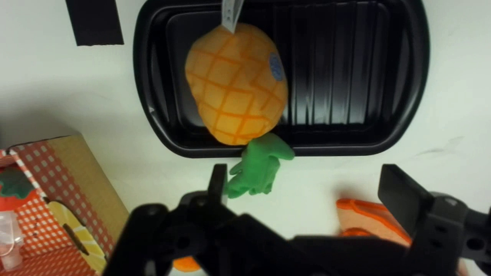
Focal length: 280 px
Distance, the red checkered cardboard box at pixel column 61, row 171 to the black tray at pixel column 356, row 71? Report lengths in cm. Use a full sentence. A straight line from the red checkered cardboard box at pixel column 61, row 171 to the black tray at pixel column 356, row 71 would be 29.9 cm long.
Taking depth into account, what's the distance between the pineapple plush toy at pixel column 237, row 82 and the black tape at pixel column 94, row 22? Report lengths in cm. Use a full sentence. A string stretched from the pineapple plush toy at pixel column 237, row 82 to the black tape at pixel column 94, row 22 would measure 17.7 cm.
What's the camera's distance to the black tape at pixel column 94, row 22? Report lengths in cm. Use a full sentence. Relative to the camera, the black tape at pixel column 94, row 22 sits at a depth of 27.8 cm.
